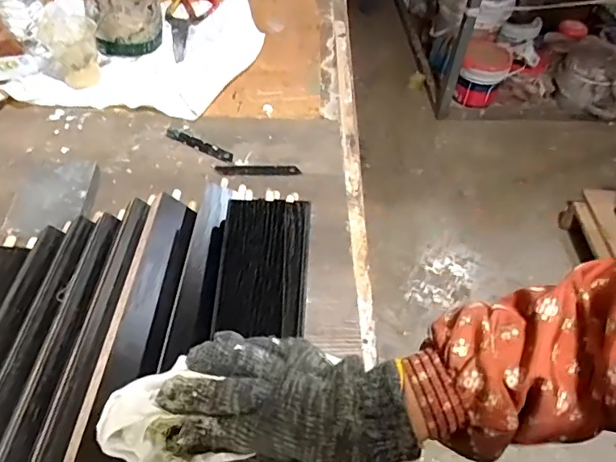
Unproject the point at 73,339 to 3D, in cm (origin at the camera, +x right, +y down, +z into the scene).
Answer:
(-17.7, 8.2, 38.4)

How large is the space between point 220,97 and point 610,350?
0.531 metres

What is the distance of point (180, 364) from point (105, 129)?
36.1 centimetres

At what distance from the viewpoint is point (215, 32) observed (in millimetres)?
748

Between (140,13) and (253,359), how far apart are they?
1.750 feet

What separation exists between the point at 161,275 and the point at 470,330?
10.14 inches

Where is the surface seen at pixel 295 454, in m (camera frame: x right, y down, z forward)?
(-0.008, 0.132, 0.299)

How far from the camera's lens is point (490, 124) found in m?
2.024

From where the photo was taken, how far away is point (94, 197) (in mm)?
519

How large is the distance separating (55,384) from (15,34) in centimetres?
51.7

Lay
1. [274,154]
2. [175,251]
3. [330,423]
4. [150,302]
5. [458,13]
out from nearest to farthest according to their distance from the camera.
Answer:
[330,423] → [150,302] → [175,251] → [274,154] → [458,13]

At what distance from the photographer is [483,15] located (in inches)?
70.58

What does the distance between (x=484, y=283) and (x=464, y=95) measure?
826 mm

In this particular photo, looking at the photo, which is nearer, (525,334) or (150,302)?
(525,334)

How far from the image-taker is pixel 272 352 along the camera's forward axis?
346 mm

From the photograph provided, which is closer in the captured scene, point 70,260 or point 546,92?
point 70,260

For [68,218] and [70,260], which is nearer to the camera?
[70,260]

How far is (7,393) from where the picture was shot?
35.5cm

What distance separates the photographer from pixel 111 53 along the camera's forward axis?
0.701m

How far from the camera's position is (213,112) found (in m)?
0.642

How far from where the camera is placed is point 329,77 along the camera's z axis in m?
0.724

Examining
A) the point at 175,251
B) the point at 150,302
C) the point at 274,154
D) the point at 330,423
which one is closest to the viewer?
the point at 330,423

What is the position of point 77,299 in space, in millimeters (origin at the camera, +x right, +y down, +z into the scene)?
(-185, 55, 407)
